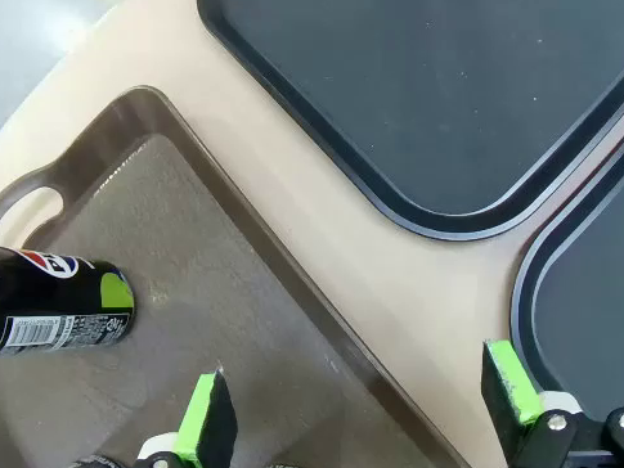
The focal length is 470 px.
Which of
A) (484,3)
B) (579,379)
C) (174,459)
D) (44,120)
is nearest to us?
(174,459)

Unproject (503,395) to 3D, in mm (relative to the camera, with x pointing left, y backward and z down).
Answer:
(-45, -99, 38)

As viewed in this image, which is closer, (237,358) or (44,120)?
(237,358)

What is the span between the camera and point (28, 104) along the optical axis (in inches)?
12.14

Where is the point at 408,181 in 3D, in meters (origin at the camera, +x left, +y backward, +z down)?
(-0.051, -0.243, -0.028)

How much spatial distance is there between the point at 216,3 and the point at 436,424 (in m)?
0.289

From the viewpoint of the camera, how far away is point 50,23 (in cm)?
101.6

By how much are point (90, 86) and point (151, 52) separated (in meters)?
0.053

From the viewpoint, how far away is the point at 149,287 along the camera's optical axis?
0.266 m

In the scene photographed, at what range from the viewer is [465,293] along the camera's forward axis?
0.233 metres

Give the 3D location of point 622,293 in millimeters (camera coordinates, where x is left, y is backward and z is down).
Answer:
(-168, -213, 34)

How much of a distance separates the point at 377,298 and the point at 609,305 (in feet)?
0.422

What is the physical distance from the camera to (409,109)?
0.247 meters

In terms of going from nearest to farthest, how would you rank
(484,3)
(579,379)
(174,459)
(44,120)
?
1. (174,459)
2. (579,379)
3. (484,3)
4. (44,120)

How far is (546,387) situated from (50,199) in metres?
0.330

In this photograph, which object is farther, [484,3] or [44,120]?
[44,120]

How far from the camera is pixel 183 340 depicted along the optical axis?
0.258 meters

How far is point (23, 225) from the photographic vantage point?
29.2cm

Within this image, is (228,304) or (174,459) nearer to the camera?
(174,459)

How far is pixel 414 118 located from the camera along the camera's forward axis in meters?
0.246

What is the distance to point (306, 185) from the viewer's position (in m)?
0.256

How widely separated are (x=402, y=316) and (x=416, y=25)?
0.167 m

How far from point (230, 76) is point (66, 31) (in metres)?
1.021
